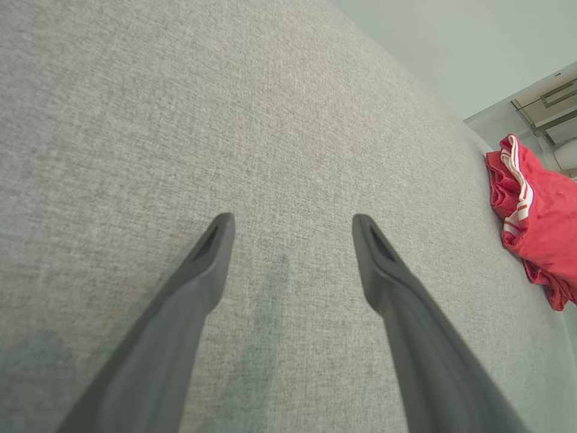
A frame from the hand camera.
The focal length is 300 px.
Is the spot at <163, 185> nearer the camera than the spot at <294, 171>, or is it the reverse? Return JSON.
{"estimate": "spot at <163, 185>"}
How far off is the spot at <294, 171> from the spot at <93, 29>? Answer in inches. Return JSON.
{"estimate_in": 4}
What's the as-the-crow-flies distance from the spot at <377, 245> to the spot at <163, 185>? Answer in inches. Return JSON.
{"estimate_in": 3}
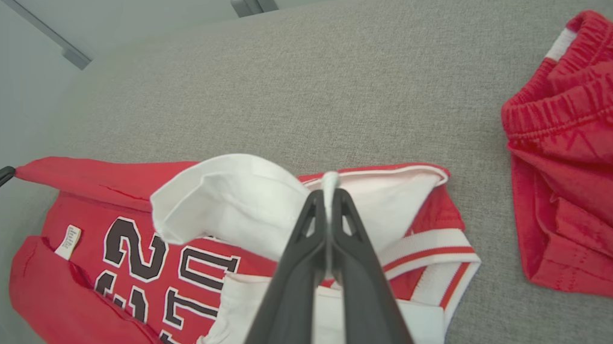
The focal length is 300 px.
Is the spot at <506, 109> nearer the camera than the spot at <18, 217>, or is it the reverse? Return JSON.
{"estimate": "spot at <506, 109>"}
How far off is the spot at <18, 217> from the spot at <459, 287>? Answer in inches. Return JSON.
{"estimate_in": 21}
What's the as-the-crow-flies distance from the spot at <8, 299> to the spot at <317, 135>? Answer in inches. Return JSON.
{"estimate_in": 17}
